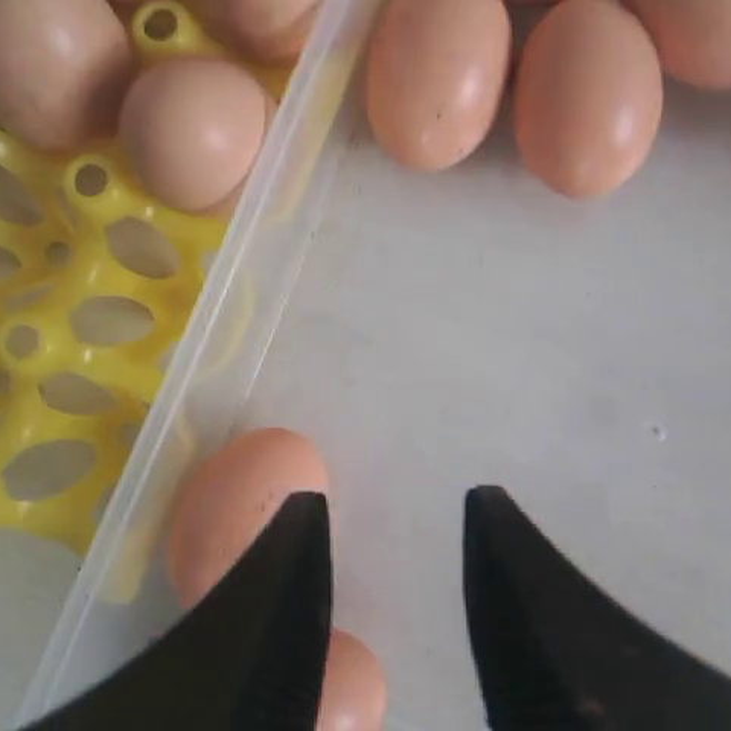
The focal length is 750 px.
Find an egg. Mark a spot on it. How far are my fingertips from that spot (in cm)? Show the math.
Where the fingertips would meet: at (395, 546), depth ≈ 12.0 cm
Egg: at (590, 76), depth ≈ 21.1 cm
Forward = object depth - fingertip depth = 21.1 - 12.0 = 9.1 cm
Right of the fingertips ≈ 5.6 cm
Down from the fingertips ≈ -10.6 cm
Straight-line distance = √(forward² + right² + down²) = √(9.1² + 5.6² + (-10.6)²) = 15.1 cm
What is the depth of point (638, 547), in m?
0.236
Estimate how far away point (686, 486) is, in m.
0.237
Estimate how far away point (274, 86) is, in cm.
21.6
